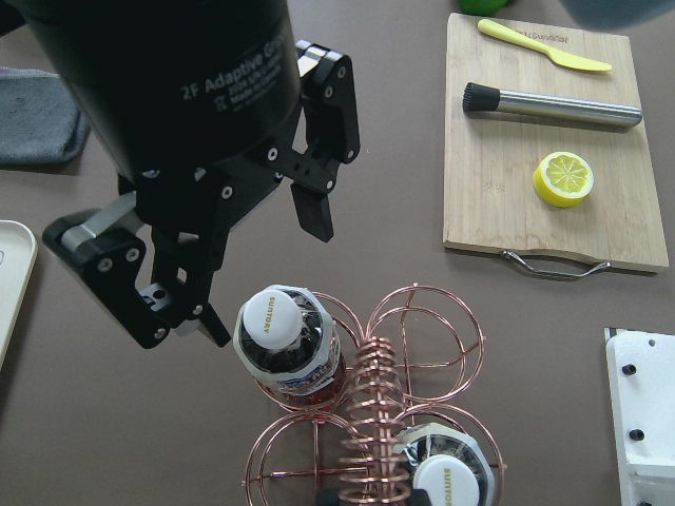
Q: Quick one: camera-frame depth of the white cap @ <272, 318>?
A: Approximately 0.300 meters.
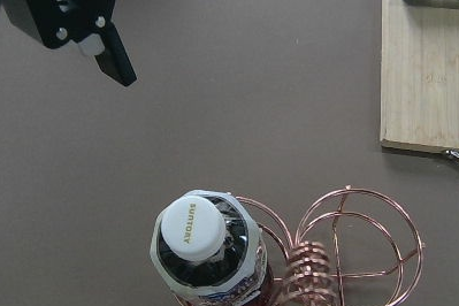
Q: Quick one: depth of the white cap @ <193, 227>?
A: Approximately 0.292 meters.
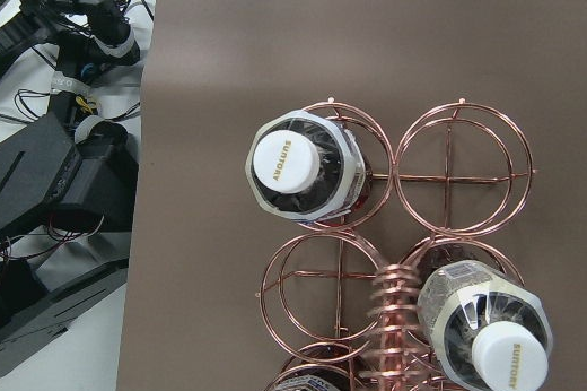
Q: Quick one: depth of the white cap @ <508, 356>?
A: Approximately 0.229 meters.
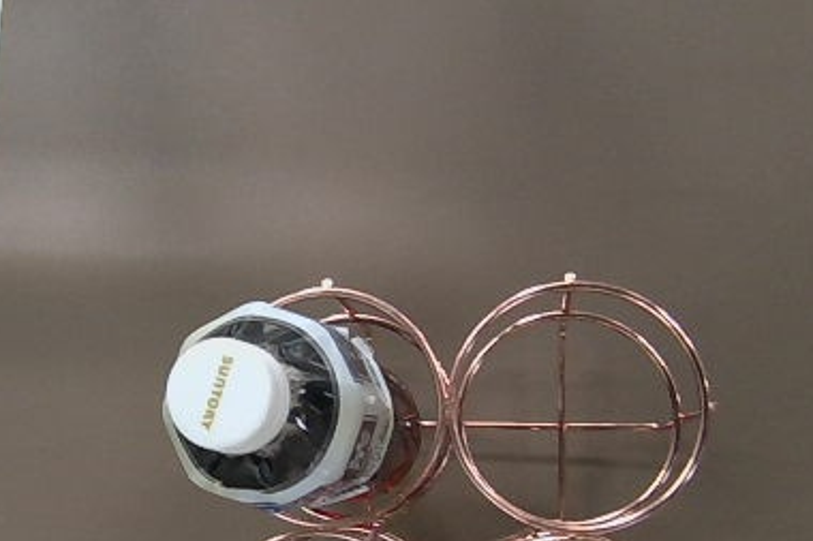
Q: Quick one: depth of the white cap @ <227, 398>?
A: Approximately 0.295 meters.
